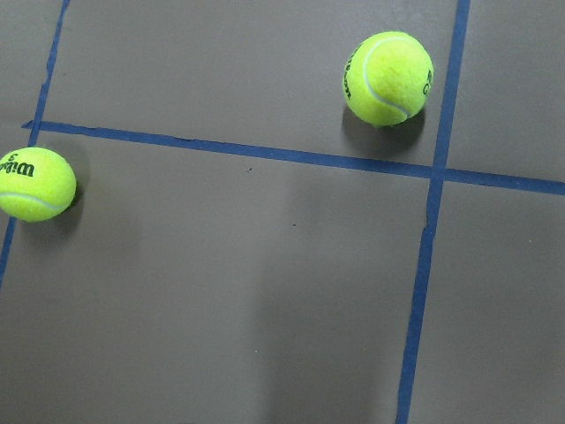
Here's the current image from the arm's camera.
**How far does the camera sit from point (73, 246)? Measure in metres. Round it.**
Estimated at 0.40 metres.

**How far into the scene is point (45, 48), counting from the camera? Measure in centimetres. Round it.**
44 centimetres from the camera.

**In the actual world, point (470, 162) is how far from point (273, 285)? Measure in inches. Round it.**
Just about 8 inches.

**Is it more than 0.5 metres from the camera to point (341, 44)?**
no

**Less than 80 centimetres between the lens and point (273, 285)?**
yes

